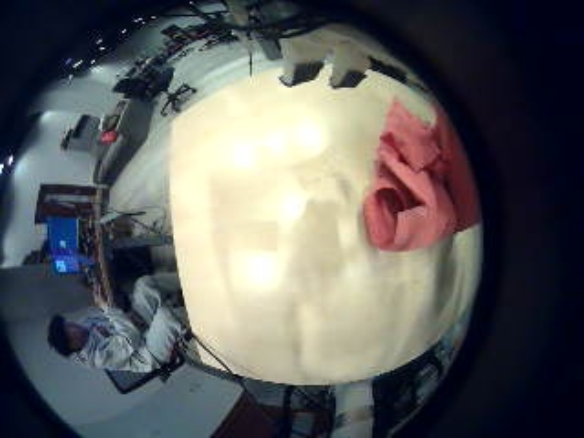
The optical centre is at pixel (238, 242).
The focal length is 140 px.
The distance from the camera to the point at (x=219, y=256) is 262 mm.
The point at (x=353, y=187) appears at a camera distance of 156 mm.
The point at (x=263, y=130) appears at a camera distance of 207 mm.
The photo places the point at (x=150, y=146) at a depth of 1649 mm.
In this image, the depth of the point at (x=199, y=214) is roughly 278 mm.
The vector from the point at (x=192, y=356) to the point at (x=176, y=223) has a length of 1746 mm.
